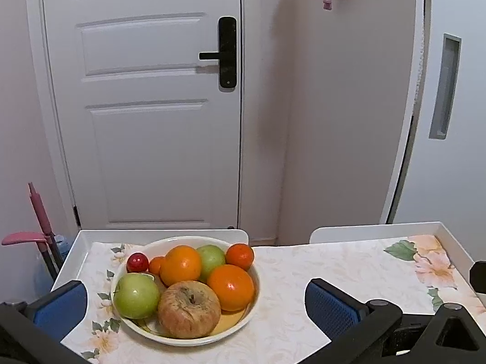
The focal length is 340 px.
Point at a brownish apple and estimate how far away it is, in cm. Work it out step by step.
Pixel: (189, 308)
Edges: (157, 310), (221, 310)
Apparent size = 221 - 157 = 64 px
Actual size ≈ 7.0 cm
Depth = focal length * actual size / apparent size = 340 * 7.0 / 64 = 37.2 cm
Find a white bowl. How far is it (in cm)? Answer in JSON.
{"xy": [248, 316], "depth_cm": 37.8}
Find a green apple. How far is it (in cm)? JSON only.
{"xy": [136, 295], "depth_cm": 36.7}
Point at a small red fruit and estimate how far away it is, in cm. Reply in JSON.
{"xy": [137, 261], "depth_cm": 44.9}
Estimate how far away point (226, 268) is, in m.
0.42
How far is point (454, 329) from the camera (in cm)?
7.4
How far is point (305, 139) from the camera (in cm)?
109.8
